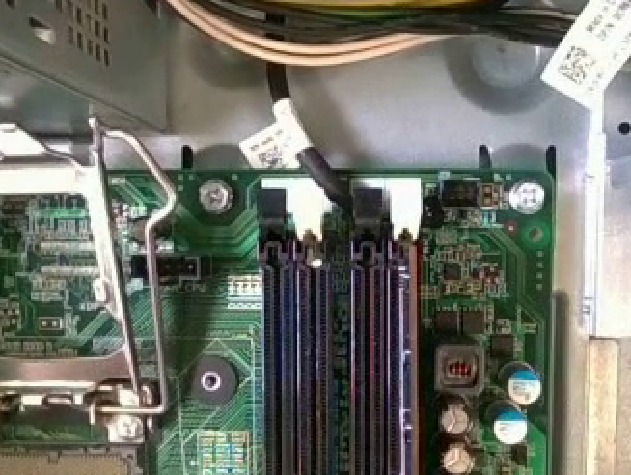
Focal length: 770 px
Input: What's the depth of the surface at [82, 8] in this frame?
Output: The range from the camera to the surface at [82, 8] is 0.137m.
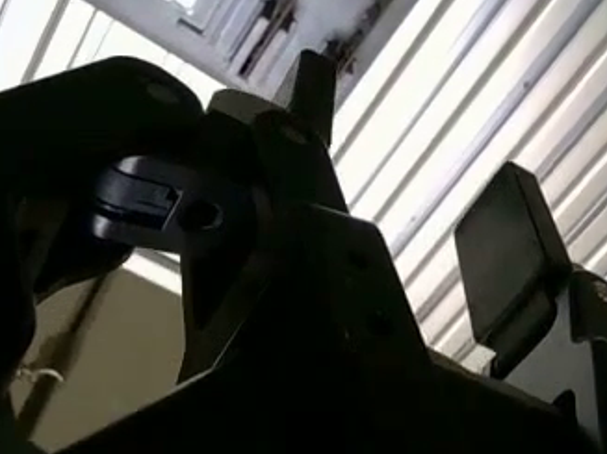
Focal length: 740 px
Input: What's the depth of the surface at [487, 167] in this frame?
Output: The range from the camera to the surface at [487, 167] is 0.391m.
